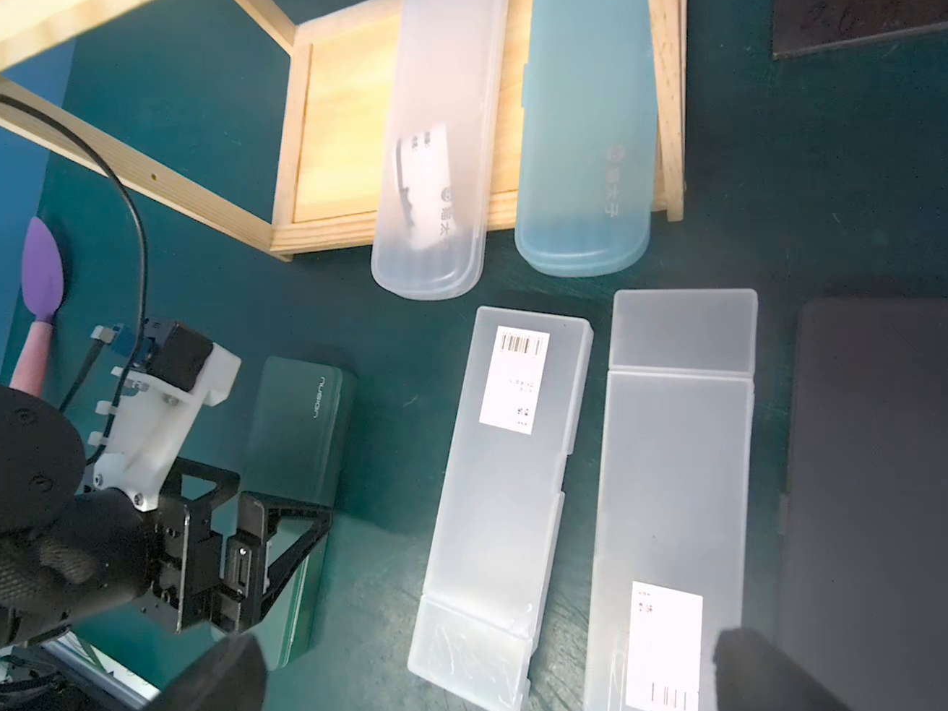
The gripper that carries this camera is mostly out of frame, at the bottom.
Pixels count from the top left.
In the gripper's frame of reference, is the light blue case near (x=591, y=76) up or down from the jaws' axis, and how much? 11.7 cm up.
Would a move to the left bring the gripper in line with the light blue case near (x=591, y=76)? No.
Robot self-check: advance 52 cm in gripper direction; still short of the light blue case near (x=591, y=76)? No.
